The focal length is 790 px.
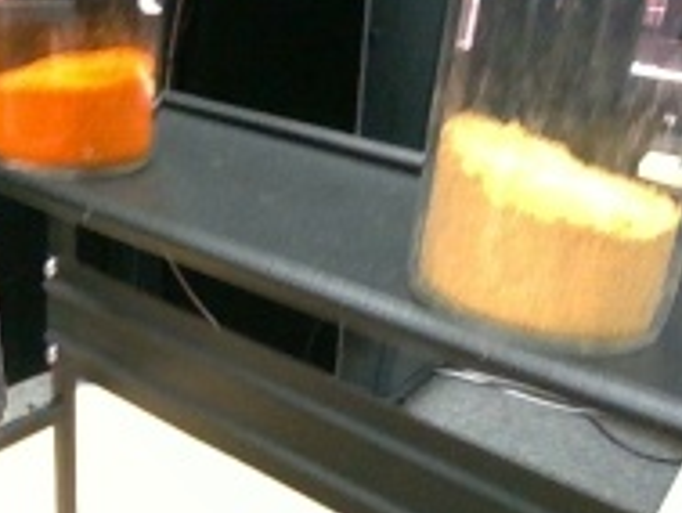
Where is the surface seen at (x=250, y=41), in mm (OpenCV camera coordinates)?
(-158, -376, 1347)

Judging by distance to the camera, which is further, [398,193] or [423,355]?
[398,193]

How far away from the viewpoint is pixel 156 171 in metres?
0.215

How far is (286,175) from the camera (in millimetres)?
228

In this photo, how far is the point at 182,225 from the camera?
6.89 inches

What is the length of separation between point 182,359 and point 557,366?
0.758 ft

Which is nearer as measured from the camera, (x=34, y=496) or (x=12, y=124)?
(x=12, y=124)

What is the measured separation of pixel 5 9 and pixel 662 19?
0.538 ft

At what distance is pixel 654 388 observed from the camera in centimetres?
13.0

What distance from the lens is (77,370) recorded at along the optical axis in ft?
1.264

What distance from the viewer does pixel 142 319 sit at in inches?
13.62

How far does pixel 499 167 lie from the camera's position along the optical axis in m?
0.138

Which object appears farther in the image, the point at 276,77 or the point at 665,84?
the point at 276,77

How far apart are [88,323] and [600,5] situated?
300 millimetres

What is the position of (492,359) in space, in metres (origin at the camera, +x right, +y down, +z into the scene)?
(0.026, 0.017, 0.136)

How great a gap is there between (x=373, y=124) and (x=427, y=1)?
28.0cm

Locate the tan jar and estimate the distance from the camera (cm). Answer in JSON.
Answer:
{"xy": [589, 81], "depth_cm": 12.9}

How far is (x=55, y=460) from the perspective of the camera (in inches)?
16.63
